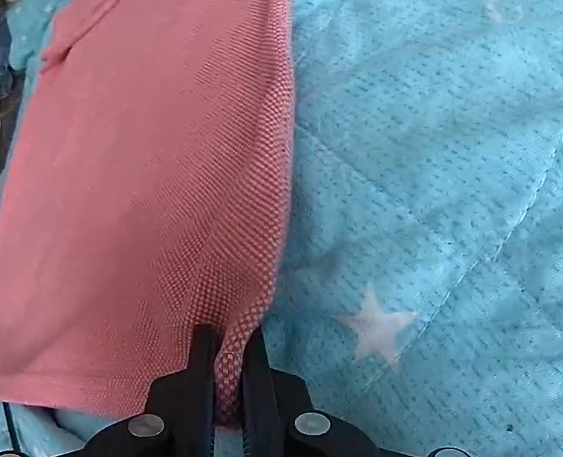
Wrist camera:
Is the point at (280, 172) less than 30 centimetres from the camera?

Yes.

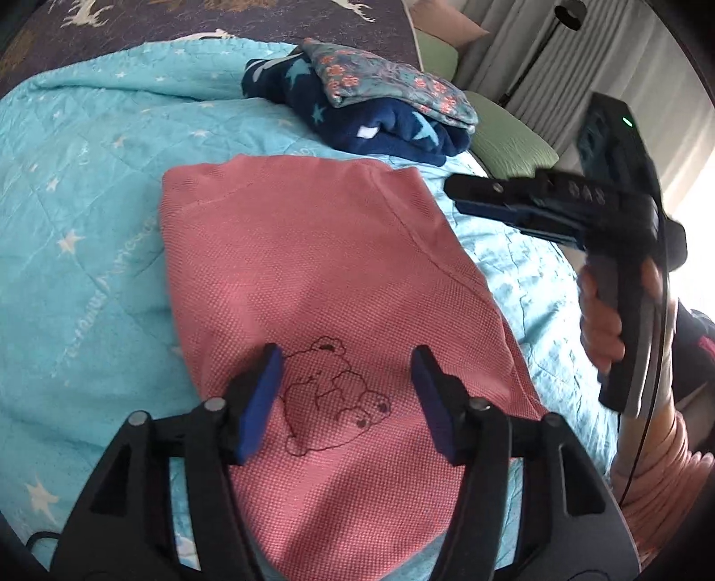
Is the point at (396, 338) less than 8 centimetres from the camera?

No.

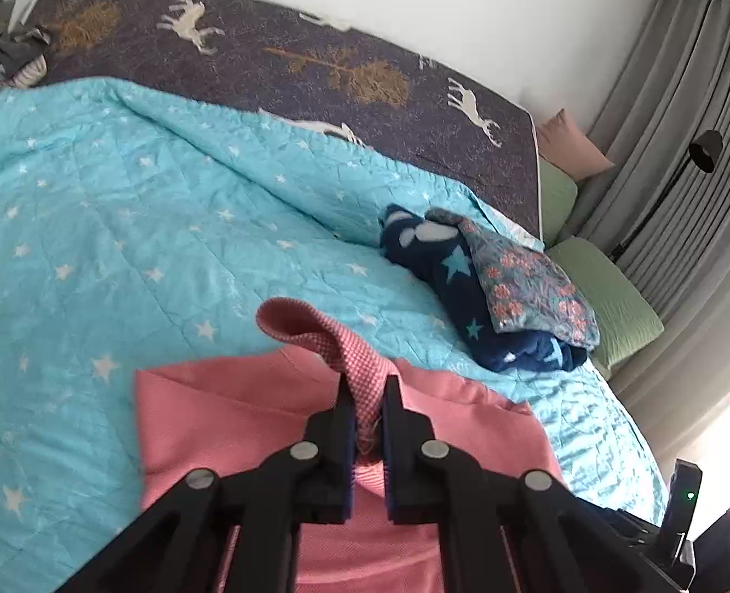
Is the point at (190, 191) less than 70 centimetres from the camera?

Yes.

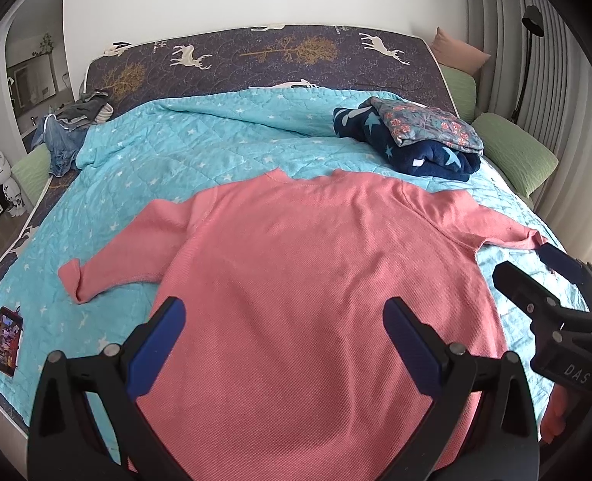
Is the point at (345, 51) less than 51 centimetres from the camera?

No.

